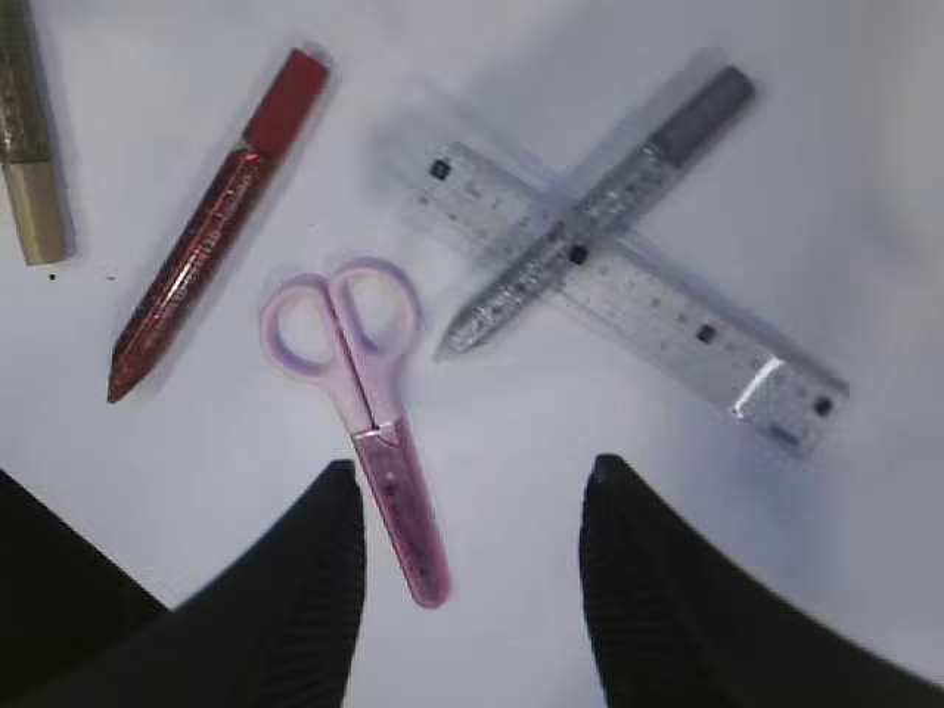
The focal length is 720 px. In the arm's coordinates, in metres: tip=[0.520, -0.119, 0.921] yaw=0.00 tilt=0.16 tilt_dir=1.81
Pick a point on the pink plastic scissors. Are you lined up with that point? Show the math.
Pink plastic scissors: pixel (359, 376)
Spot straight below the gripper: (475, 307)
Gap right in the image ≈ -0.040 m
Gap up in the image ≈ -0.026 m
Image right, in the arm's axes = (cos(yaw), sin(yaw)) = (cos(0.00), sin(0.00)) = (1.000, 0.000)
Image up, in the arm's axes = (-sin(yaw), cos(yaw)) = (0.000, 1.000)
Move = gap right × image right + gap up × image up = -0.040 × (1.000, 0.000) + (-0.026) × (0.000, 1.000) = (-0.040, -0.026) m
New position = tip + move = (0.520, -0.119) + (-0.040, -0.026) = (0.480, -0.145) m
Length of the move = √((-0.040)² + (-0.026)²) = 0.048 m
Lined up (within 0.02 m)? 0.048 ≥ 0.02, so no
